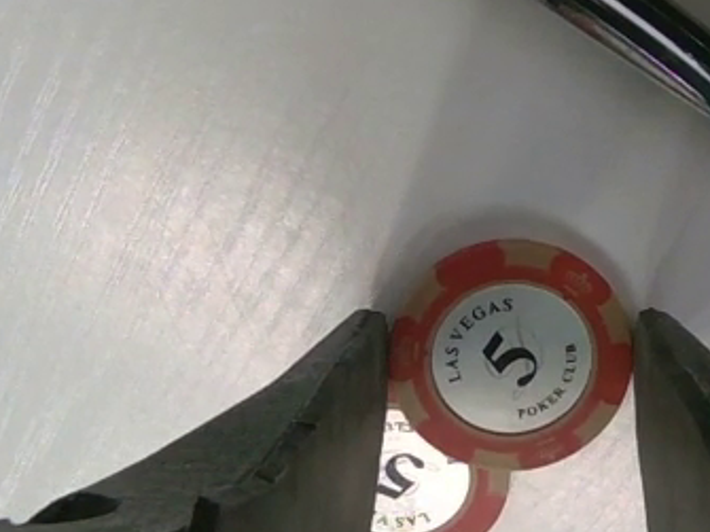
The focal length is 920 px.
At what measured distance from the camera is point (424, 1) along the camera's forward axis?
0.133m

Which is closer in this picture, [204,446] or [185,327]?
[204,446]

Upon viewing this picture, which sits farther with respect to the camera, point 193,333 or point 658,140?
point 193,333

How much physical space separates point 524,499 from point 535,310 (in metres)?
0.039

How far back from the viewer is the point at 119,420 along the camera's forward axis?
0.559 feet

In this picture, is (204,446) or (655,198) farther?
(655,198)

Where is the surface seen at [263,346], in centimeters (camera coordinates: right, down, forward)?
(-1.5, 1.3, 16.0)

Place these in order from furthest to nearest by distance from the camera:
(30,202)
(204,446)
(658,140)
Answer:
1. (30,202)
2. (658,140)
3. (204,446)

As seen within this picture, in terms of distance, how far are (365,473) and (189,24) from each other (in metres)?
0.071

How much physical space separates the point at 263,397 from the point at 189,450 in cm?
1.5

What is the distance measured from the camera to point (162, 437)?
170mm

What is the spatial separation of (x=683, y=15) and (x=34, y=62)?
0.097m

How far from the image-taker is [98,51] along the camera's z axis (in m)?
0.145

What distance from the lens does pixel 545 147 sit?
5.42 inches

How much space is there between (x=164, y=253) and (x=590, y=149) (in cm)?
7.1

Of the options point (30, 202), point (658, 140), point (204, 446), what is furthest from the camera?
point (30, 202)

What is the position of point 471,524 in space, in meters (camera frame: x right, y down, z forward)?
(0.021, 0.046, 0.165)

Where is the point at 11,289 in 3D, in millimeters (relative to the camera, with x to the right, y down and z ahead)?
(-56, 4, 164)

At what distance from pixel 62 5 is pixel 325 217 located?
1.96 inches

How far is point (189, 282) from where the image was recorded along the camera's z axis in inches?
6.21

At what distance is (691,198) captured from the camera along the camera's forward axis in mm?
136

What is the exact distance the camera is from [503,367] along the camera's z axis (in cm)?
14.9

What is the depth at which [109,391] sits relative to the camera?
0.553 feet
